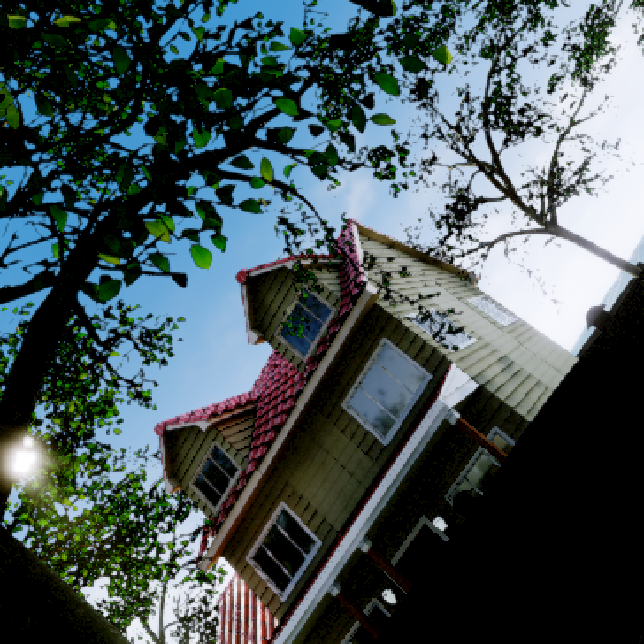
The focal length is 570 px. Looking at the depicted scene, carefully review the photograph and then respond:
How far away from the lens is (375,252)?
16.7 m

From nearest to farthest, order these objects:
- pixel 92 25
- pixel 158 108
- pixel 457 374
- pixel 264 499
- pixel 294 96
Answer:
pixel 92 25
pixel 158 108
pixel 294 96
pixel 457 374
pixel 264 499

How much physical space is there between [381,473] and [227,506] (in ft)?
15.9

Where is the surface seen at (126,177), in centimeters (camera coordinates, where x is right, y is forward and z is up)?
(-103, 302, 78)

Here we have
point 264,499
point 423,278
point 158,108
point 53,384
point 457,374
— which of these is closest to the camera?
point 158,108

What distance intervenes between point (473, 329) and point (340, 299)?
13.1ft

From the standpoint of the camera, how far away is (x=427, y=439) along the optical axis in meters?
10.5

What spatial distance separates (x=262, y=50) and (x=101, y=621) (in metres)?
7.22

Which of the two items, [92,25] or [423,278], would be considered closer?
[92,25]

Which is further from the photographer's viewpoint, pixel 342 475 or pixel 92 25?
pixel 342 475

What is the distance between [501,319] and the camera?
58.3ft

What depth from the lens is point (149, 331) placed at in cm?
1091

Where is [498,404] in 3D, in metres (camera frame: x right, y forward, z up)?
(3.66, 11.74, -1.63)

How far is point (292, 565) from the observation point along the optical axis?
49.0ft

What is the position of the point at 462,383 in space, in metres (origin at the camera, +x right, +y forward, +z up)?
(2.87, 11.49, -1.17)

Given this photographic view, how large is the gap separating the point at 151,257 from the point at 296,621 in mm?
11009

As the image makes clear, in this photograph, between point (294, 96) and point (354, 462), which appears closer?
point (294, 96)

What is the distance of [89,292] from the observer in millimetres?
3351

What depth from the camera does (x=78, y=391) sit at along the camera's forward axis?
9.99 m

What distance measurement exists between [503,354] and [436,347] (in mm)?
2948

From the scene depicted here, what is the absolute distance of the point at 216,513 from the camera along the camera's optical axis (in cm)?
1599

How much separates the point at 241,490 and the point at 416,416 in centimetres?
549

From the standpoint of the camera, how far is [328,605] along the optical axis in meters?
14.3
